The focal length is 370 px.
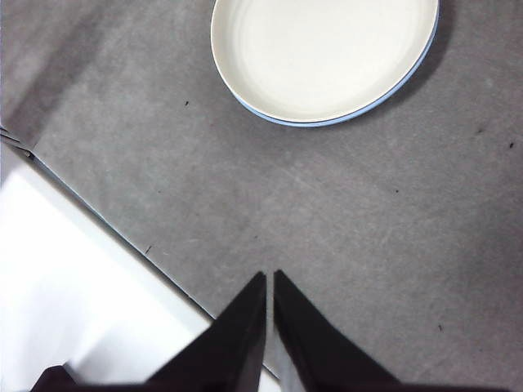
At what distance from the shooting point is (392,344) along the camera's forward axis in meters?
0.278

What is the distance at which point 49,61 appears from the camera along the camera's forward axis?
1.579ft

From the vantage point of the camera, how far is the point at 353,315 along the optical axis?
0.956 feet

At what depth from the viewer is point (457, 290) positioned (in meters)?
0.272

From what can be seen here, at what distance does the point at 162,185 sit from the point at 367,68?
228mm

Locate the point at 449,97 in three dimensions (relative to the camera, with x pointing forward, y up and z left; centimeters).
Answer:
(30.4, 8.0, -14.9)

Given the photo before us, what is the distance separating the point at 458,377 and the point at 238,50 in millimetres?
344

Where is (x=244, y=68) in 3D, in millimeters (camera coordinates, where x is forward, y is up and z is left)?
(368, 126, 23)

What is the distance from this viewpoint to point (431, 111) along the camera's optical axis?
12.07 inches

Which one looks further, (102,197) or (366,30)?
(102,197)

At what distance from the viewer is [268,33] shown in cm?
37.3

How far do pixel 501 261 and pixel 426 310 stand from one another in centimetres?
6.4

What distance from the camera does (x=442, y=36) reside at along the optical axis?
0.319 m

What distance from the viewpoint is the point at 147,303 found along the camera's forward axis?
1.157 feet

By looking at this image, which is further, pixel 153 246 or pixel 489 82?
pixel 153 246

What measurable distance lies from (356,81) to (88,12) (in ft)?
1.217

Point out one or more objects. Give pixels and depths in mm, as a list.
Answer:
- thin blue crescent [377,102]: 297 mm

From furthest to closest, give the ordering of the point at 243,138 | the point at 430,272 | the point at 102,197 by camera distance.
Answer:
1. the point at 102,197
2. the point at 243,138
3. the point at 430,272
